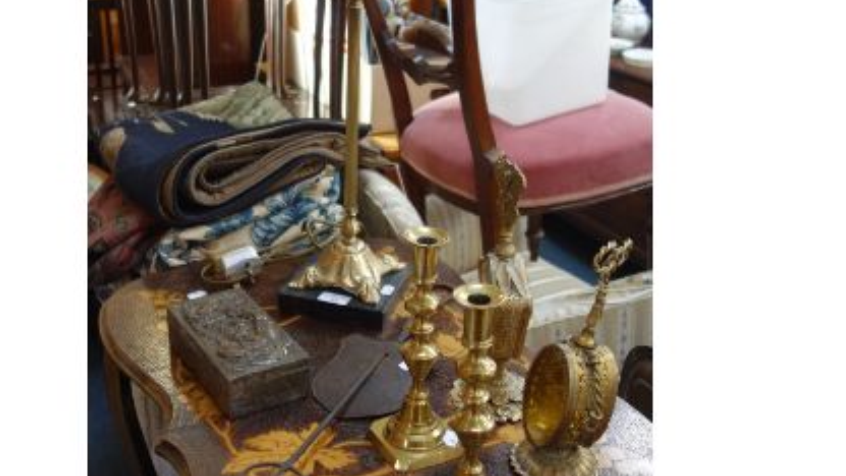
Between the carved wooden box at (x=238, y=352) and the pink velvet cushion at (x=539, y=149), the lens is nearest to the carved wooden box.
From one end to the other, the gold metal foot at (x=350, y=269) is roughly 13 centimeters.
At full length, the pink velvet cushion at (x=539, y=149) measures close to 40 centimeters.
